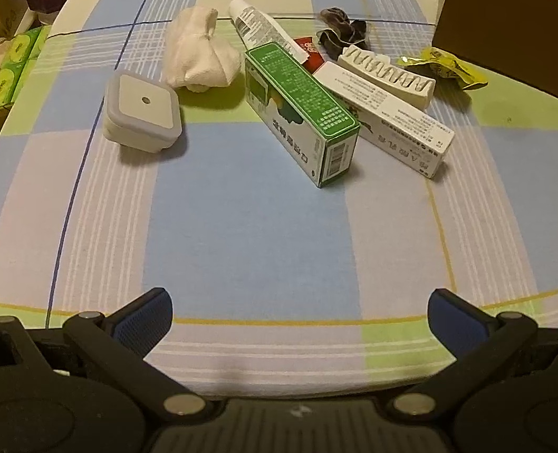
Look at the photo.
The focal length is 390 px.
If I'm looking through this camera, how far away is pixel (231, 24)? (Unit: mm) Answer: 410 millimetres
Give the depth of pixel (53, 324) relative to the camera. (Unit: mm) Answer: 244 millimetres
If you measured straight from pixel (231, 24) to pixel (353, 16) with a ruler, what would you get? (Unit: mm) Answer: 147 millimetres
Tell me the distance between the camera and pixel (0, 13). (Unit: mm) Answer: 819 millimetres
Is it pixel (550, 114) or pixel (353, 16) that's farther from the camera? Answer: pixel (353, 16)
Estimate the distance from the camera to pixel (467, 262). (Unit: mm) Answer: 271 millimetres
